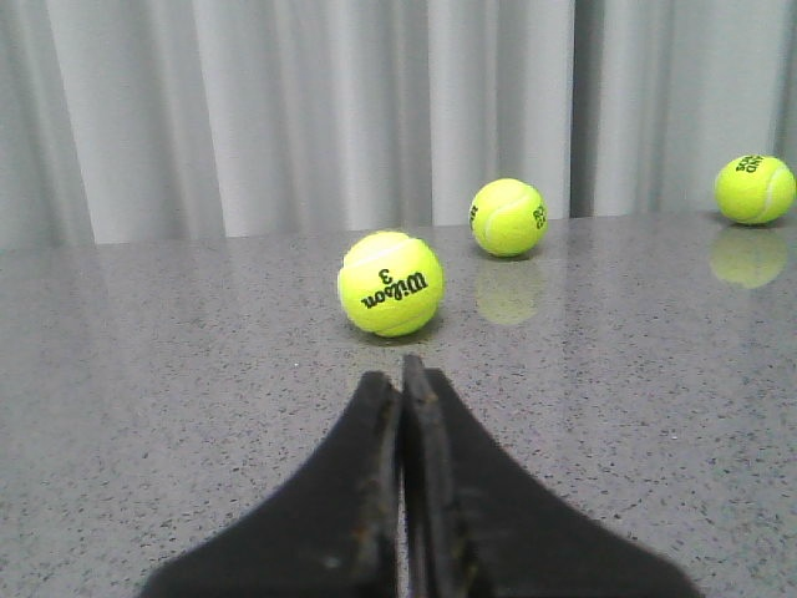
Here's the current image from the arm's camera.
Operator: Measure the width of the Wilson tennis ball at (390, 282) from the image. (Unit: centimetres) Roughly is fine. Return JSON.
Robot: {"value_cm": 7}
Operator: What's the camera's distance to the Wilson tennis ball at (390, 282)? (Unit: centimetres) Roughly is fine. Return JSON.
Robot: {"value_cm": 36}
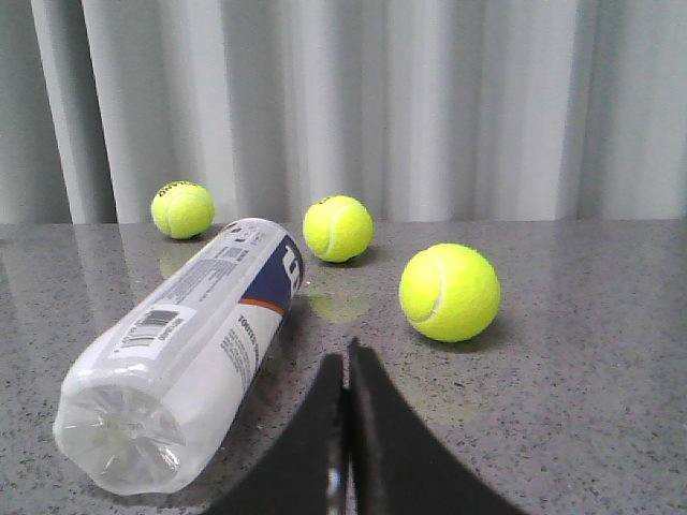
Operator: Measure the width of the ball at (449, 293) from the image. (Unit: centimetres) Roughly is fine. Return JSON.
Robot: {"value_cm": 7}
Operator: What's the camera's distance to the ball at (449, 293)? (Unit: centimetres) Roughly is fine. Return JSON.
Robot: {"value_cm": 33}
